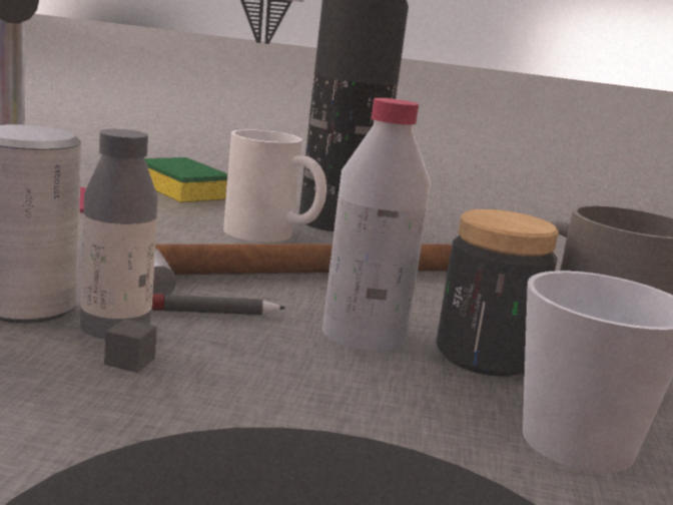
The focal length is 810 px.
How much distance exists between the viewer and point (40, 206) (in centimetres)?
51.2

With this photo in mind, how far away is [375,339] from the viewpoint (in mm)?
559

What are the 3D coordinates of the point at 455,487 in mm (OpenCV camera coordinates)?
(55, 108, 378)

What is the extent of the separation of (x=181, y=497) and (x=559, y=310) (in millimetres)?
207

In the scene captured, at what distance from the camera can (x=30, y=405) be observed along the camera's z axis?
1.420 feet

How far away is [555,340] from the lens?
42.4cm

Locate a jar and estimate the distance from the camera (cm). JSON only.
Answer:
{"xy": [492, 289], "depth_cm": 52.4}

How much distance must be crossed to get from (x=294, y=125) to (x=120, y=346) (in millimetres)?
1138

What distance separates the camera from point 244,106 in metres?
1.775

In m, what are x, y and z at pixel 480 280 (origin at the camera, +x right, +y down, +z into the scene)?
(0.092, 0.018, 0.526)

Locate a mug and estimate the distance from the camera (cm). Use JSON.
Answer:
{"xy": [267, 185], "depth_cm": 76.9}

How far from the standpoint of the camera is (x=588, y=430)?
429 millimetres

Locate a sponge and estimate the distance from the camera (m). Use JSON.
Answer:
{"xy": [187, 179], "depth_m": 0.888}

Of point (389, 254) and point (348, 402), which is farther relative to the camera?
point (389, 254)

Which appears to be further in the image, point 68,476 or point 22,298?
point 22,298

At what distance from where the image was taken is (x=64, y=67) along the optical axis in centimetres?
213.4

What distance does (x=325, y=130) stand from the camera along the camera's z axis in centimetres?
82.8

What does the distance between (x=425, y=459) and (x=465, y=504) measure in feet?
0.106

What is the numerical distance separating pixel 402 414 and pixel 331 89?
0.427 metres

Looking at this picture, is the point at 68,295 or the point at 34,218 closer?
the point at 34,218
